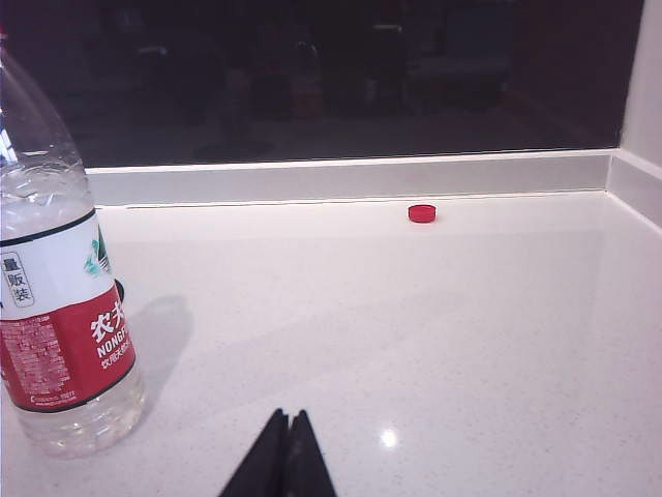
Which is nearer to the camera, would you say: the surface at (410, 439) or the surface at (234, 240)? surface at (410, 439)
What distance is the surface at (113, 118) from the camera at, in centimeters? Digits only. 65.2
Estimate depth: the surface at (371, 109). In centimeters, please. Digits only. 63.1
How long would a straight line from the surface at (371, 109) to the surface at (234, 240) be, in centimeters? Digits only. 25.7
